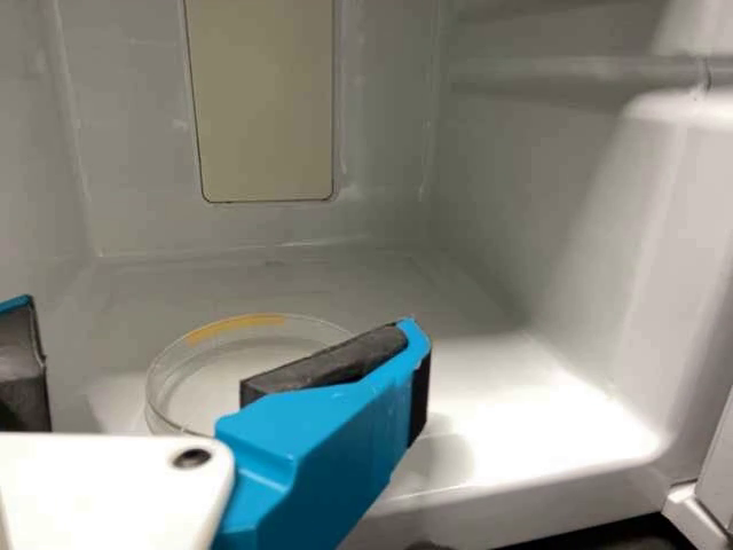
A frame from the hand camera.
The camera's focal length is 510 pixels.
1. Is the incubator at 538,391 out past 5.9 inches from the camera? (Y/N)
Y
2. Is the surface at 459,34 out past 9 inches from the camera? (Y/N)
Y
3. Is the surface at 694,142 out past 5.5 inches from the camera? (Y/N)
Y
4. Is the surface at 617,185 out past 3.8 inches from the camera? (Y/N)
Y
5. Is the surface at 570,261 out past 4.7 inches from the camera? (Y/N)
Y
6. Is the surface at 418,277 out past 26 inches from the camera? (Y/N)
N
